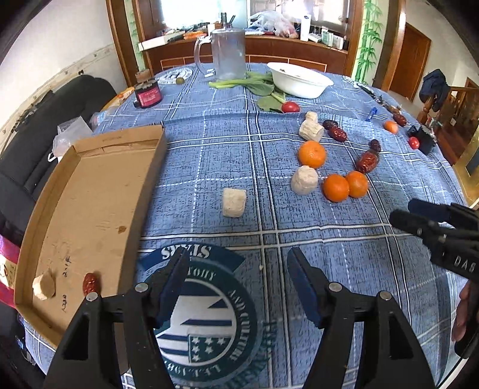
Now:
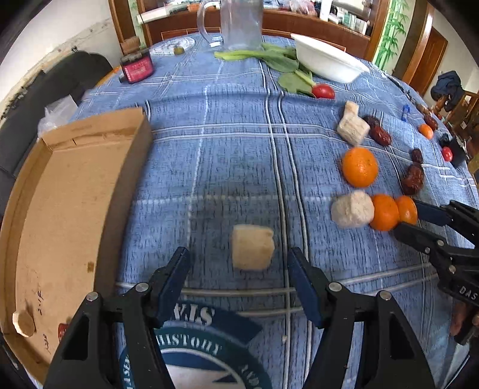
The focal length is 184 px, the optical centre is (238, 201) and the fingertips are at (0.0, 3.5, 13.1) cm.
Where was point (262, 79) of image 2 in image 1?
[244, 103]
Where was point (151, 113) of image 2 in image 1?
[165, 130]
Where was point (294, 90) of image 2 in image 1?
[268, 109]
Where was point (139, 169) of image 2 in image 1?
[159, 167]
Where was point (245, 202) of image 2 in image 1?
[231, 182]
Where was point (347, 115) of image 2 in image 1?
[305, 122]
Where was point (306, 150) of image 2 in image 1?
[274, 149]
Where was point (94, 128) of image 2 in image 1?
[123, 139]
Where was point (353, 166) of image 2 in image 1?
[304, 154]
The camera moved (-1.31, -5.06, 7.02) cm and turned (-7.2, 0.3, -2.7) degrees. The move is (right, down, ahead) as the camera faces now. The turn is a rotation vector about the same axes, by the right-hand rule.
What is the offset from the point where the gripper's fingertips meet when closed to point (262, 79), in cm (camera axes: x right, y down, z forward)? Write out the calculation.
Same point in image 1: (244, 103)
Lens distortion: too large to triangulate
Depth by eye: about 21.3 cm
Right of the camera: about 3.2 cm
Down from the camera: about -16.9 cm
From the fingertips = (right, down, depth) - fingertips = (3.2, -16.9, 21.3) - (0.0, 3.5, 13.1) = (3.2, -20.4, 8.2) cm
Between the fingers? no
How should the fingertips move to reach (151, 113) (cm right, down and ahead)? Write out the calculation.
Same point in image 1: (165, 130)
Lens distortion: too large to triangulate
Depth by eye: about 18.8 cm
Right of the camera: about -10.7 cm
Down from the camera: about -10.8 cm
From the fingertips = (right, down, depth) - fingertips = (-10.7, -10.8, 18.8) - (0.0, 3.5, 13.1) = (-10.7, -14.3, 5.7) cm
Between the fingers? no
